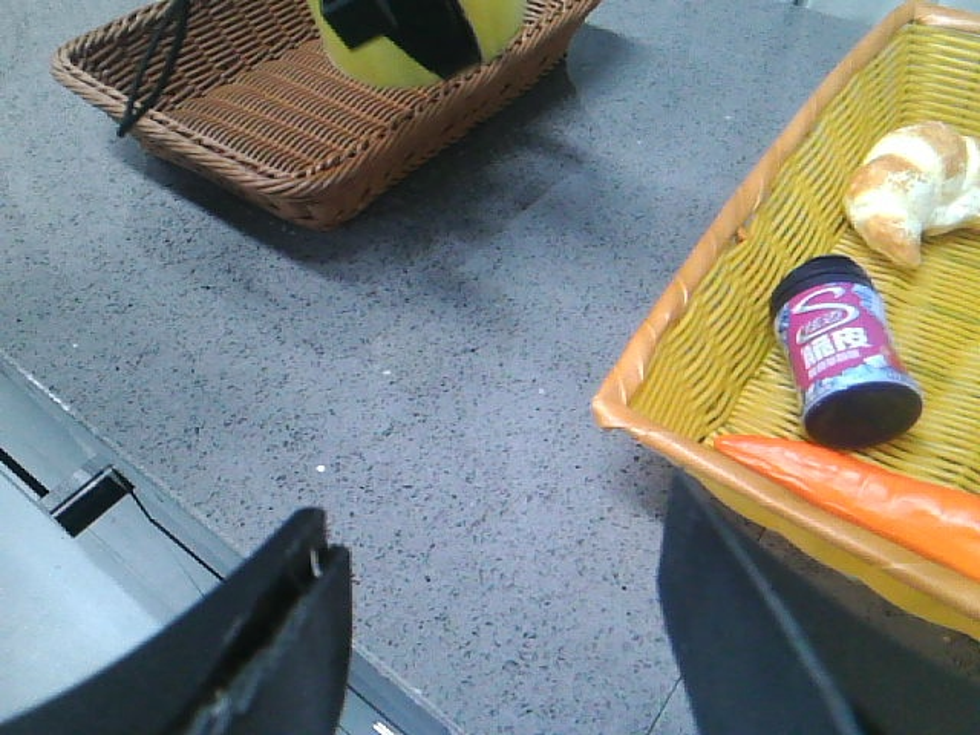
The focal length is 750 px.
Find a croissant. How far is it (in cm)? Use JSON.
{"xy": [913, 187], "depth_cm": 40.3}
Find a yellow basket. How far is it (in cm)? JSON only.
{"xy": [702, 374], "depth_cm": 33.9}
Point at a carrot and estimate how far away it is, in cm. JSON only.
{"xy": [934, 519], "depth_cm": 28.4}
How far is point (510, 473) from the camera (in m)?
0.348
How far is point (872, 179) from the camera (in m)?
0.412
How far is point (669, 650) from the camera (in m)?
0.294
